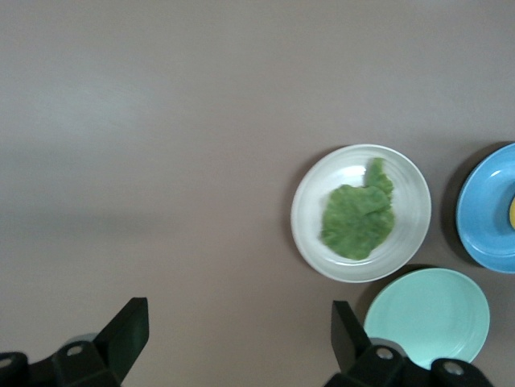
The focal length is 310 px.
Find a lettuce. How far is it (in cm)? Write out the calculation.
Pixel: (358, 216)
Opposite edges: (324, 243), (391, 192)
Apparent span = sqrt((391 - 324)**2 + (243 - 192)**2) = 84 px
True span ~ 11.5 cm
Distance = focal length * true span / apparent span = 310 * 11.5 / 84 = 42.4 cm
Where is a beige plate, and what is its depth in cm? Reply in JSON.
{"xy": [310, 218], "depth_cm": 43.3}
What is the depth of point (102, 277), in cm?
44.8
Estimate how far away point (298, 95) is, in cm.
41.8
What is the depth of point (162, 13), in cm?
38.9
